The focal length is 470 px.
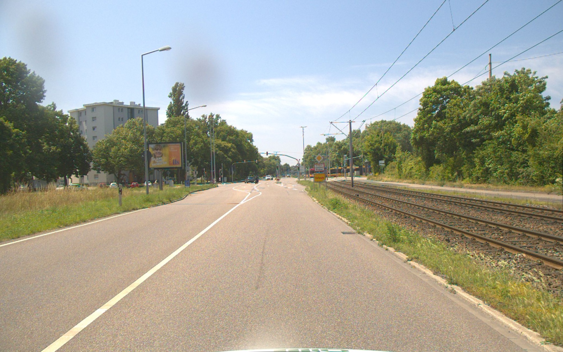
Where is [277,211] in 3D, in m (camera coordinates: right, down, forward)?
(-0.36, 1.60, 20.53)

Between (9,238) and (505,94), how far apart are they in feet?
119

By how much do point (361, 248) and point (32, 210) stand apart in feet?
54.5

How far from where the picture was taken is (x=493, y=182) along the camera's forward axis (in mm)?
38737

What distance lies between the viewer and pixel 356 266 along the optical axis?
27.3 ft

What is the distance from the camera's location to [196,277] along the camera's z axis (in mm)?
7279

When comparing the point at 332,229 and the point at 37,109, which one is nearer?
the point at 332,229

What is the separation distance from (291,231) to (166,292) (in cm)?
739

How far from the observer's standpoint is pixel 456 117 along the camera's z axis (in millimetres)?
45381

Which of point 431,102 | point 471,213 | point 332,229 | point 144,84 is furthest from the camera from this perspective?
point 431,102

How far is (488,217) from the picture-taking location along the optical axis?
15653 mm

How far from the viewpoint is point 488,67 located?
142ft

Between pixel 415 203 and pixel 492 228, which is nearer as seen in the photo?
pixel 492 228

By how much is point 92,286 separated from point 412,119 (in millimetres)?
52418

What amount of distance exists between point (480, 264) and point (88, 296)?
6.00 meters

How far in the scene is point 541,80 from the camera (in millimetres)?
39835

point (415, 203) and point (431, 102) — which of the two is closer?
point (415, 203)

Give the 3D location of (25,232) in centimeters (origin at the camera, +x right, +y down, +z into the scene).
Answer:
(-723, 157, 1315)

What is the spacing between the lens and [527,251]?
8667mm

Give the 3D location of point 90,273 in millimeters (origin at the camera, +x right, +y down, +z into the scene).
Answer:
(-3160, 1549, 7656)

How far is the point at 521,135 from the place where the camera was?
1356 inches

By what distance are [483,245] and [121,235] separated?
29.6 feet

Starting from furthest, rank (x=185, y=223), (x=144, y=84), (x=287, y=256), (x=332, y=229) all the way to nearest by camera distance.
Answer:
(x=144, y=84), (x=185, y=223), (x=332, y=229), (x=287, y=256)
